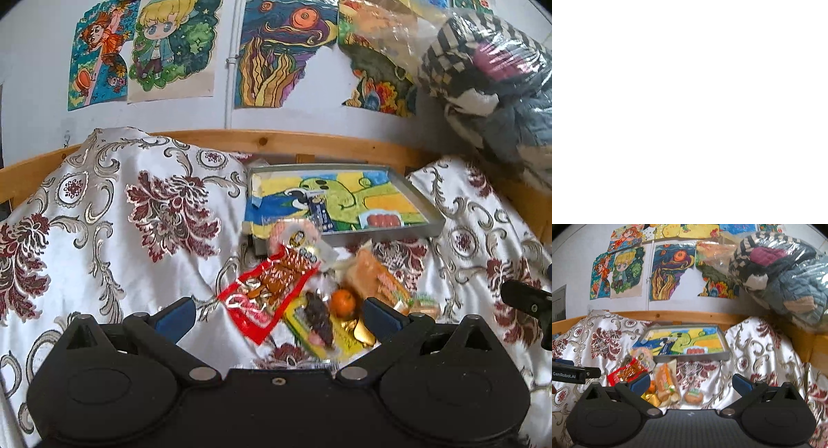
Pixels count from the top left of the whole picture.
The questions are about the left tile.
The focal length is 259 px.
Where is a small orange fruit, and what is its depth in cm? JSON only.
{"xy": [342, 302], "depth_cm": 31.8}
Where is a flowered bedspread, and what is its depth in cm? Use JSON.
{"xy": [104, 214], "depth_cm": 30.3}
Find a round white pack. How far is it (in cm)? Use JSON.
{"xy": [297, 237], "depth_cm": 35.4}
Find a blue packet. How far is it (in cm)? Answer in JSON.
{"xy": [319, 211], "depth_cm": 47.0}
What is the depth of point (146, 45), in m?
0.498
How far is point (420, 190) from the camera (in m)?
0.529
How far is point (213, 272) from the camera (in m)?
0.337
